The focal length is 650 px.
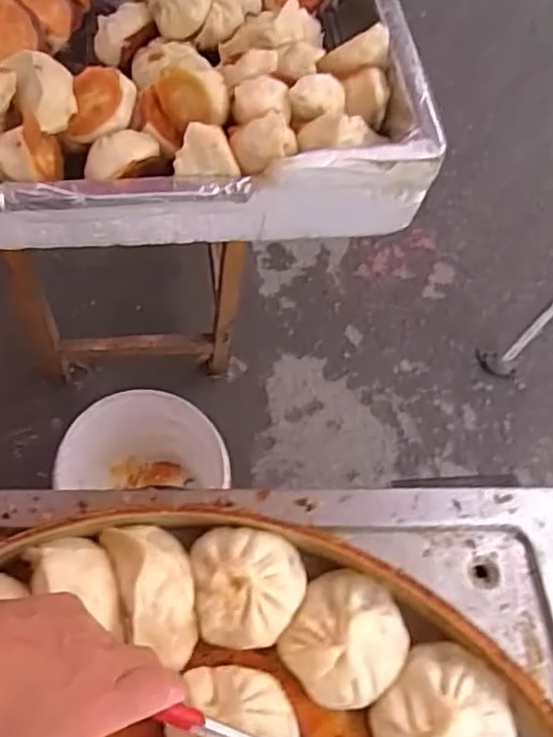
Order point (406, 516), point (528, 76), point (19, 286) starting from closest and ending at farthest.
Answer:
point (406, 516), point (19, 286), point (528, 76)

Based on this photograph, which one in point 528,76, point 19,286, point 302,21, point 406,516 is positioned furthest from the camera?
point 528,76

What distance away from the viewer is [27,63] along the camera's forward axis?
586mm

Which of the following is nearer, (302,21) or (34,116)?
(34,116)

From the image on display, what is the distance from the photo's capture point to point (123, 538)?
1.474 feet

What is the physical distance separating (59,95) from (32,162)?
0.221 feet

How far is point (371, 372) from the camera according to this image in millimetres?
1414

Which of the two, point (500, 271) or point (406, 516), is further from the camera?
point (500, 271)

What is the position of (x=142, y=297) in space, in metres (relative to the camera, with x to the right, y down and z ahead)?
(-0.309, -0.162, 1.427)

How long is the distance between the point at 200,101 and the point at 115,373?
2.603 ft

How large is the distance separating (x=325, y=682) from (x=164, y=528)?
145 millimetres

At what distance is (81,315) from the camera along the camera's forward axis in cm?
144.3

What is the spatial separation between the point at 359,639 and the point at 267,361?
0.982 metres

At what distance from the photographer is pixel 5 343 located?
1406 mm

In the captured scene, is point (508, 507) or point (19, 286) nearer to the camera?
point (508, 507)

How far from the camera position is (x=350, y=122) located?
0.646m

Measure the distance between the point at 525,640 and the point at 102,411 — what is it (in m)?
0.687

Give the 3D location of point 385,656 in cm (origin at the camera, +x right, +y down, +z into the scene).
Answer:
(6.4, 18.4, 44.8)

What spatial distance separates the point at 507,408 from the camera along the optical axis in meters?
1.415

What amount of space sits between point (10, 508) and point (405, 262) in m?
1.225

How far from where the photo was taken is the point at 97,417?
3.385 ft

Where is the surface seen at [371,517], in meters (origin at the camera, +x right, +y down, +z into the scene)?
(0.070, 0.119, 0.562)

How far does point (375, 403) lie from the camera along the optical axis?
138.8cm
